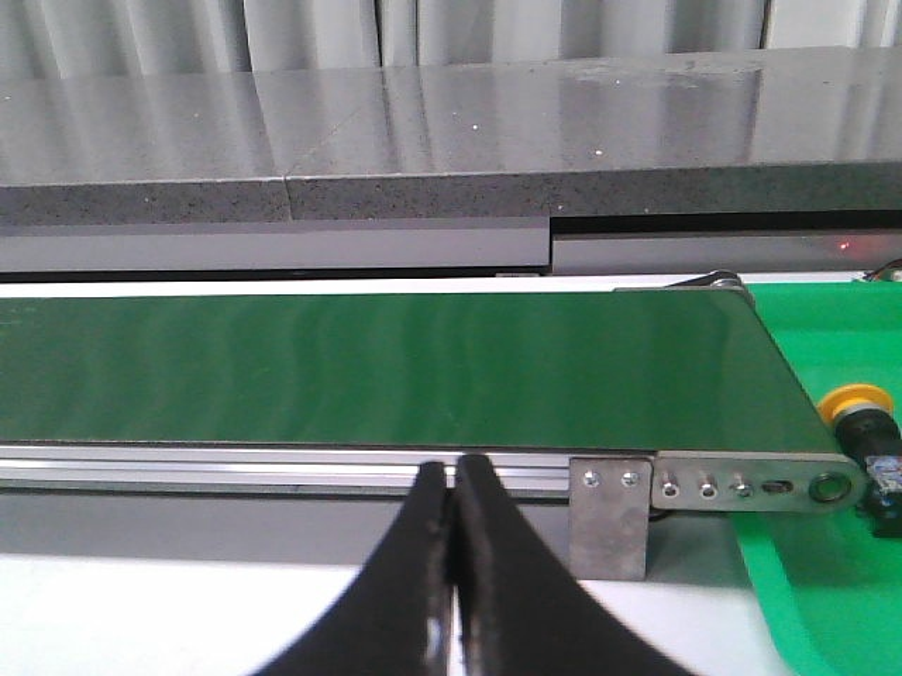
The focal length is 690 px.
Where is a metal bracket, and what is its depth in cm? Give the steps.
Position in the image: (610, 514)
Opposite edges: (568, 517), (648, 519)
Size in the image = sqrt((648 - 568)**2 + (519 - 517)**2) = 80 px
Physical size ~ 3.4 cm
Depth = focal length * physical size / size in the image = 690 * 3.4 / 80 = 29.3 cm
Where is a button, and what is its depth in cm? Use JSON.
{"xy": [863, 430], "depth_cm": 34.7}
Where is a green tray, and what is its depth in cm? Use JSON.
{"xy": [830, 593], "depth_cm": 29.9}
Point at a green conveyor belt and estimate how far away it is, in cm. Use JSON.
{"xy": [381, 366], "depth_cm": 35.6}
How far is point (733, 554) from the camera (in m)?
0.325
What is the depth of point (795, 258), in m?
0.582
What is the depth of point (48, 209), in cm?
61.5
